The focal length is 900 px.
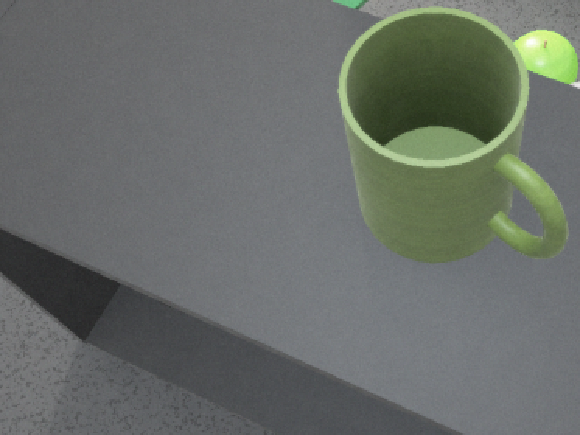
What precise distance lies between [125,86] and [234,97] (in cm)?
6.0

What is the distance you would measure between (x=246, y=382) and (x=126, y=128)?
0.304 meters

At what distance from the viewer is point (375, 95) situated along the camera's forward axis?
406 millimetres

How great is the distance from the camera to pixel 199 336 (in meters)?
0.747

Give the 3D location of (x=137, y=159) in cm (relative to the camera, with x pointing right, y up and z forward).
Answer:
(-7.7, 3.0, 47.4)

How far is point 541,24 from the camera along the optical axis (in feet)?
2.750

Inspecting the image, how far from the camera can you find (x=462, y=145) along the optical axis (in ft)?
1.458

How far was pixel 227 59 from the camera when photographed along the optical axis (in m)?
0.492

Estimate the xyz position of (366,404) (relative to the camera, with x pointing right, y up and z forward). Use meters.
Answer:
(0.059, -0.145, 0.702)

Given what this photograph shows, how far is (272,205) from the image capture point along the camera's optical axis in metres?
0.451

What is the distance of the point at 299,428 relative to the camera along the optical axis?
70.3 cm

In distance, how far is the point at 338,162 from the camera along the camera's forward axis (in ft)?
1.495

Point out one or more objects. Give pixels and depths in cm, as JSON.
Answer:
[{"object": "mug", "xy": [442, 114], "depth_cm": 43.9}]
